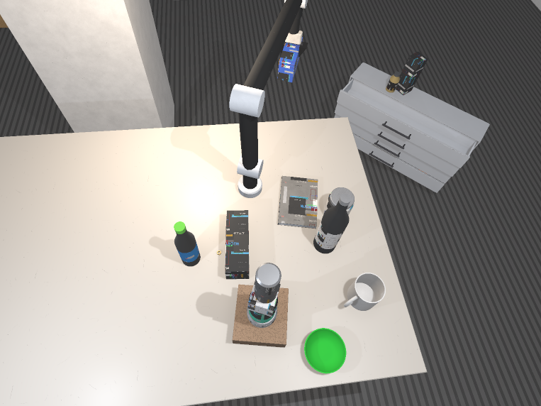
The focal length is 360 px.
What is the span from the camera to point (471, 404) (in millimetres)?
1706

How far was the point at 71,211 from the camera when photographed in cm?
120.9

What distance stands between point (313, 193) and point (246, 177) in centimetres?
25.8

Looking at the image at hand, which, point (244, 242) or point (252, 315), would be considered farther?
point (244, 242)

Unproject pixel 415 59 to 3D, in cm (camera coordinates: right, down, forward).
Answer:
(74.5, -73.9, 182.7)

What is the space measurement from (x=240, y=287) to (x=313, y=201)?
1.350ft

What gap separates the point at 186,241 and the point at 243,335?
0.304m

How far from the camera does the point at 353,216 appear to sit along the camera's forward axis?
1262mm

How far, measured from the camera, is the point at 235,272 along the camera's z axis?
106.7 cm

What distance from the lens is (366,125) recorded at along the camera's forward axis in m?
2.089

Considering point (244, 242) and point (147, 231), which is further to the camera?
point (147, 231)

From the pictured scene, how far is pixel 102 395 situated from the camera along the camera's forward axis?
37.35 inches

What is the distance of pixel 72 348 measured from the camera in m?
1.000

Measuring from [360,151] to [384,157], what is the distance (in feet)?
0.804

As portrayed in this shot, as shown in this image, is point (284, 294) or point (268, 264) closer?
point (268, 264)

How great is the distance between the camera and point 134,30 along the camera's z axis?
148.2 cm

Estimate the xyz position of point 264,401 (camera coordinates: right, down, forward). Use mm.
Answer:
(-29, 922, 1661)
